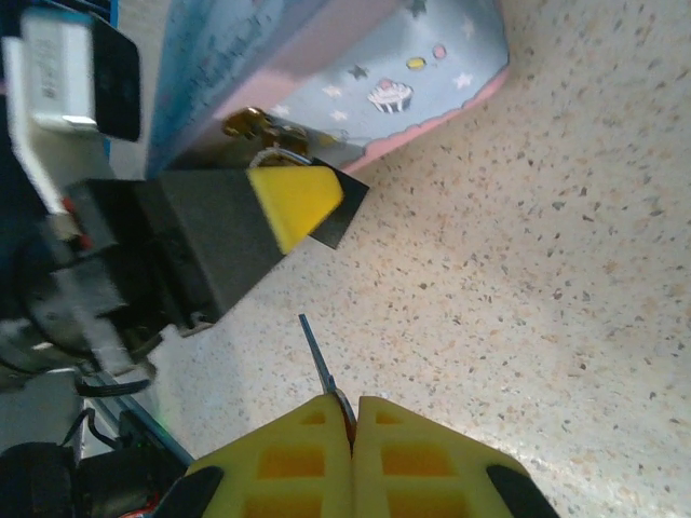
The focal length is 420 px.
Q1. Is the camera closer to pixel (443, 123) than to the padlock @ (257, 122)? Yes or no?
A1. no

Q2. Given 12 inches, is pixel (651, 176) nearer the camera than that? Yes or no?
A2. yes

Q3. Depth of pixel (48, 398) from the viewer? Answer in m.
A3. 0.636

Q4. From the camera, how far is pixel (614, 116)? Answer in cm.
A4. 14.9

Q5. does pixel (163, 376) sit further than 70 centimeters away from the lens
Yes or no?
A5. no

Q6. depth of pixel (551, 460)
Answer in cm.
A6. 16.1

